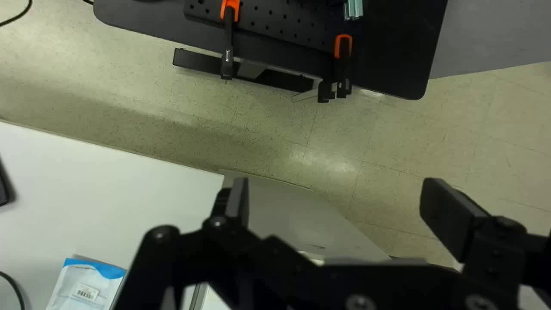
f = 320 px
The spot at pixel (231, 137) has a depth from the camera of 1.45 metres.
Measured from the camera, the farther of the spot at pixel (503, 89) and the spot at pixel (33, 17) is the spot at pixel (503, 89).
The spot at pixel (38, 152) has a depth from the camera of 0.70 metres.
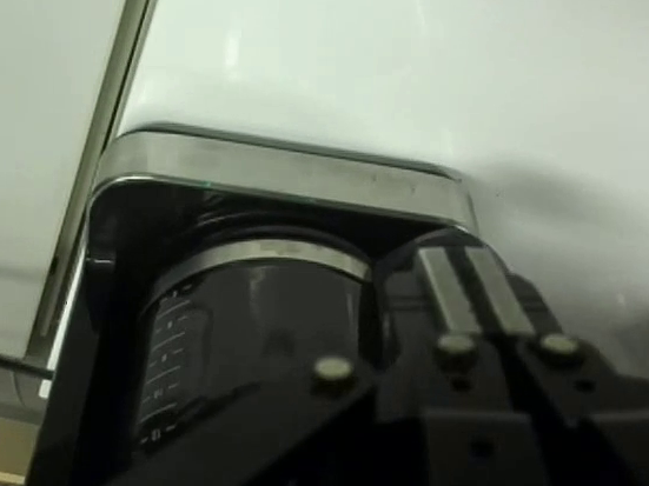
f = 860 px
The spot at pixel (309, 40) has a depth from the camera of 0.42 metres.
Measured from the camera, the farther of the spot at pixel (22, 148) and the spot at pixel (561, 13) is the spot at pixel (22, 148).
The spot at pixel (458, 299) has a depth from the camera of 0.15 metres.
